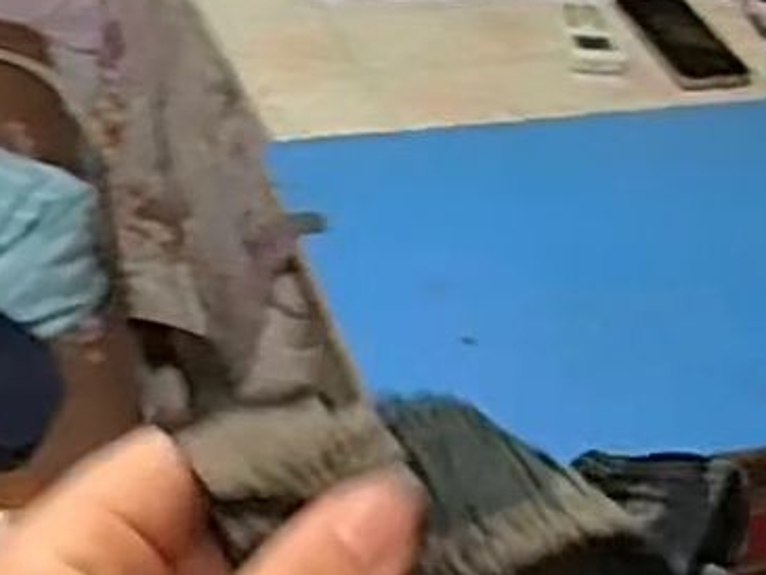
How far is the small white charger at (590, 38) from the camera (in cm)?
142.4
